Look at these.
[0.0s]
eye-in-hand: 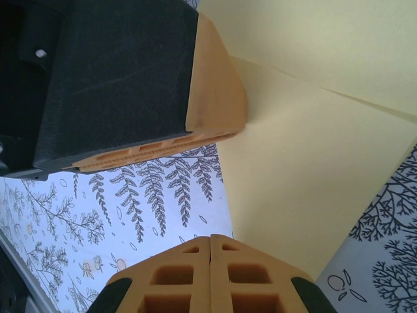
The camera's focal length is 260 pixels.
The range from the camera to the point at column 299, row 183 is 95mm.
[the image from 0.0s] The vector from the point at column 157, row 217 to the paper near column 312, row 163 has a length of 87mm.
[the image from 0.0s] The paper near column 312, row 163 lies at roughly 92mm from the camera.
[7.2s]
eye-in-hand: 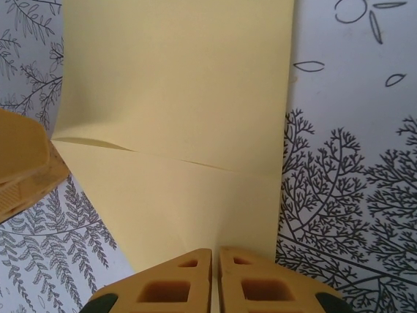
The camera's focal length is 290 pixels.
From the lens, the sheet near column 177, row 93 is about 94mm away.
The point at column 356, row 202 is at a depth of 71mm.
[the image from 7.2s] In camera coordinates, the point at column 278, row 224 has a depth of 83mm.
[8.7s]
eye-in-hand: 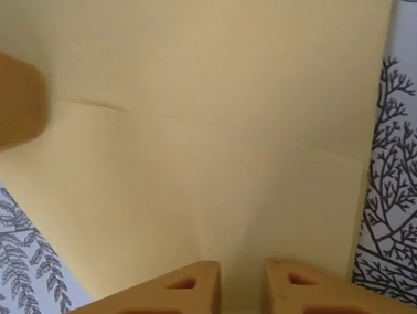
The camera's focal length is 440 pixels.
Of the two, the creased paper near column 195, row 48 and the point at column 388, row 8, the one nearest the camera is the point at column 388, row 8.
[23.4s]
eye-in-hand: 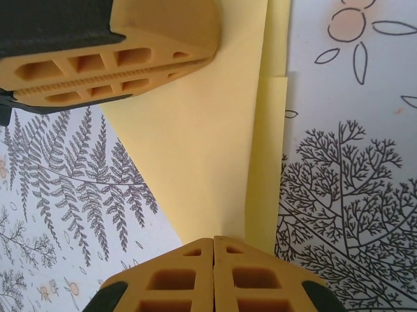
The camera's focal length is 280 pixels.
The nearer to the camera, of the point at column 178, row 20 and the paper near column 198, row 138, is the point at column 178, row 20.
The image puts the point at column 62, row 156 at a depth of 161mm.
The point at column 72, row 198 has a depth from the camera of 160mm.
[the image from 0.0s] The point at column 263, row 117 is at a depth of 101mm.
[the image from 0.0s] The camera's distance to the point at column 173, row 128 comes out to 67mm.
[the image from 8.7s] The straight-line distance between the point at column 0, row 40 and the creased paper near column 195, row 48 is 75mm.
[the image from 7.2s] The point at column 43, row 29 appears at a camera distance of 129mm.
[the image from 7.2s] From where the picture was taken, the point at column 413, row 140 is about 63mm away.
